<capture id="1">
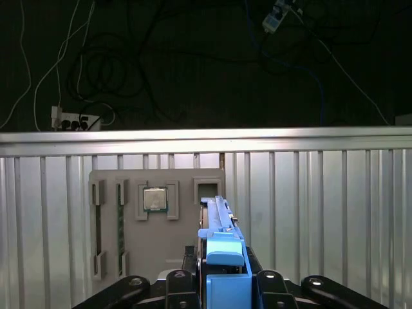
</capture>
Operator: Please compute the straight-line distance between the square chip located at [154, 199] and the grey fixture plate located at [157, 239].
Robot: Roughly 65 millimeters in a straight line.
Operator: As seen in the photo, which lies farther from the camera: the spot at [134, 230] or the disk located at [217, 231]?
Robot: I think the spot at [134, 230].
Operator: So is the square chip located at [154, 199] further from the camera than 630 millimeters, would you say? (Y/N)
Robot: N.
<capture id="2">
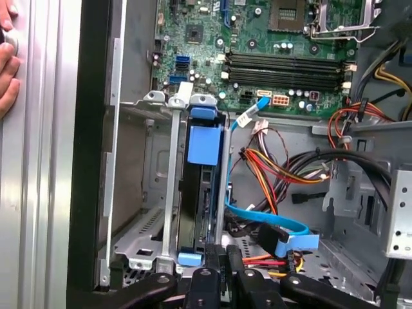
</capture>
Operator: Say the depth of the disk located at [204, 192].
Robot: Approximately 188 millimeters.
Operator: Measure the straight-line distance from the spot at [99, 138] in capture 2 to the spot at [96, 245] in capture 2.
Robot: Best guess: 74 millimeters.
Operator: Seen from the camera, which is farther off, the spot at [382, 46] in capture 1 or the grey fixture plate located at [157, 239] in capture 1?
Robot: Farther: the spot at [382, 46] in capture 1
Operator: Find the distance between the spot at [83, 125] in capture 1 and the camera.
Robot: Its depth is about 1200 millimeters.
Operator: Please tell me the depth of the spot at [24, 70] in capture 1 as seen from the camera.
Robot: About 1201 millimeters from the camera.
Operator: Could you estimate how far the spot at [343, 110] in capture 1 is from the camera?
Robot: Approximately 1258 millimeters.
